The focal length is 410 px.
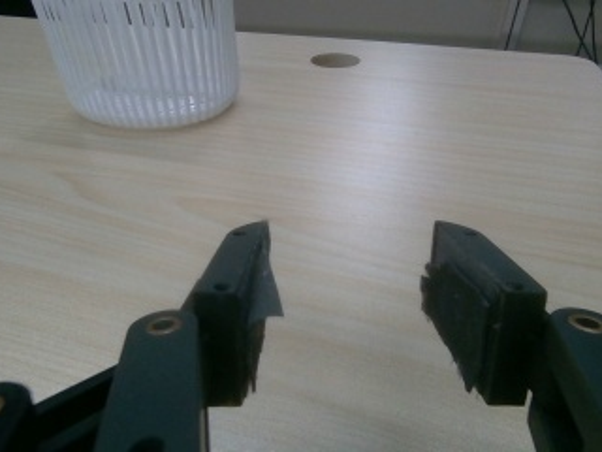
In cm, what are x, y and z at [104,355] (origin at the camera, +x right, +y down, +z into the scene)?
(-7.2, 4.7, 15.1)

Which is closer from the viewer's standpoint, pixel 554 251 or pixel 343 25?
pixel 554 251

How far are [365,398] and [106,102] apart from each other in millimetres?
265

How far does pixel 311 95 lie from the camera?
336 millimetres

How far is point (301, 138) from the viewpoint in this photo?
0.28m

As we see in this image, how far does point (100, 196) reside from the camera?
23.0cm

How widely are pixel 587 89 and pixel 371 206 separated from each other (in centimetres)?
25.1

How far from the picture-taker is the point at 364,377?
0.14 metres

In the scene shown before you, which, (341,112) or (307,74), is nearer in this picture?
(341,112)

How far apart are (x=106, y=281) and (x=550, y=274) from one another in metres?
0.19

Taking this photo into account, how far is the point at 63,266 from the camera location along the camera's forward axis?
0.19 meters

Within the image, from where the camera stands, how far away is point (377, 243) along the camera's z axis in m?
0.19

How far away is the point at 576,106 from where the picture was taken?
0.30 metres

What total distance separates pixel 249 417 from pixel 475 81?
1.091ft

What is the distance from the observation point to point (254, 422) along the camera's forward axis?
13.1cm

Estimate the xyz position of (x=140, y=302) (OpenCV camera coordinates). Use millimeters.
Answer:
(-66, 31, 170)

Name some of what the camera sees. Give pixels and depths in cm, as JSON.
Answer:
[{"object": "basket", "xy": [142, 61], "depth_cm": 26.4}]

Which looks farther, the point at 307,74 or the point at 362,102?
the point at 307,74
